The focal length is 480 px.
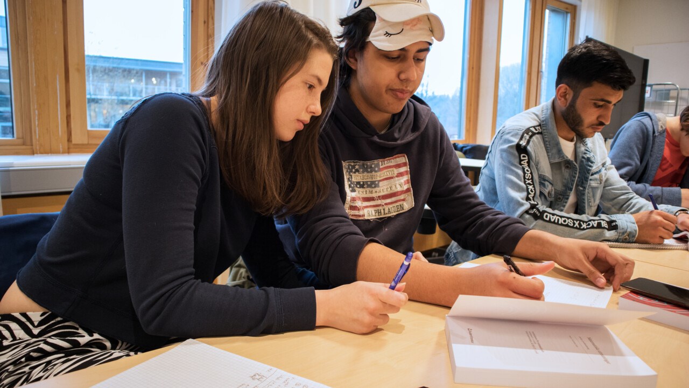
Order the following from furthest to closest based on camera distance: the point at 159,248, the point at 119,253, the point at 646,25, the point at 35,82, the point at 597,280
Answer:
the point at 646,25, the point at 35,82, the point at 597,280, the point at 119,253, the point at 159,248

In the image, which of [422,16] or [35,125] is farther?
[35,125]

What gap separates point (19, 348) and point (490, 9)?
4.62m

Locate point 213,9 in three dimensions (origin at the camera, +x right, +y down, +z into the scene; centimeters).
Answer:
(-73, -103, 264)

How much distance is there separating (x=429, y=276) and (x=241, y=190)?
40 centimetres

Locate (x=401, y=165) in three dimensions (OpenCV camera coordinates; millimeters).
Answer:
(156, -79, 1309)

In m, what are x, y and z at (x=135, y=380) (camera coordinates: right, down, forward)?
(-0.26, 0.23, 0.58)

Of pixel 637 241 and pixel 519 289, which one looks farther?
pixel 637 241

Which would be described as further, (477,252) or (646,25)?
(646,25)

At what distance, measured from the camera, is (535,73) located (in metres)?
5.11

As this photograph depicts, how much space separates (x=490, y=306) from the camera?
2.35ft

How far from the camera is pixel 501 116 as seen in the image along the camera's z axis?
16.1ft

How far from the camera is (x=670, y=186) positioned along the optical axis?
8.04ft

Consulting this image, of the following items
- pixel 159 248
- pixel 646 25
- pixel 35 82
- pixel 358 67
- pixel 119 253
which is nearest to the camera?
pixel 159 248

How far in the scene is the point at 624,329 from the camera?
2.70 feet

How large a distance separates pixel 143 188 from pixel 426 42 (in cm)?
83

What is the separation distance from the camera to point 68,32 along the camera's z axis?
7.13 feet

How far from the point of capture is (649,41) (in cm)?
588

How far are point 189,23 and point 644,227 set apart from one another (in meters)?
2.37

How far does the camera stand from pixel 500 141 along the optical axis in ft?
5.42

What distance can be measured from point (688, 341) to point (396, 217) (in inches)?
27.0

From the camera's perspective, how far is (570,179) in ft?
5.59

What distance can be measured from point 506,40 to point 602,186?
3194mm
